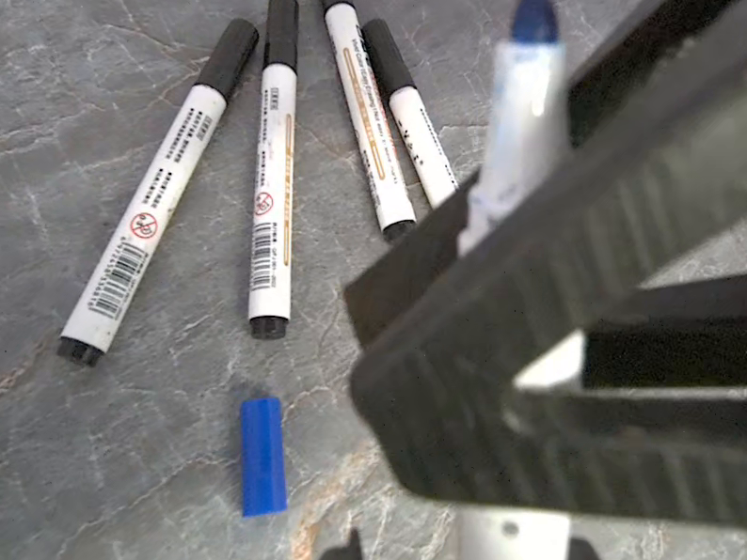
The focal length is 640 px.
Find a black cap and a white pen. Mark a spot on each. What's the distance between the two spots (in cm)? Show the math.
Black cap: at (235, 45), depth ≈ 25.7 cm
White pen: at (379, 40), depth ≈ 27.9 cm
Gap in the image plane ≈ 5.6 cm
Depth gap = 27.9 - 25.7 = 2.2 cm
Distance = √(gap in the image plane² + depth gap²) = √(5.6² + 2.2²) = 6.0 cm
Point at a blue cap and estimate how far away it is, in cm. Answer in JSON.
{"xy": [260, 416], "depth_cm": 21.0}
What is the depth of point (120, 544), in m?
0.196
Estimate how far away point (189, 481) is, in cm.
20.8
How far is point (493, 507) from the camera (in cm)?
6.4
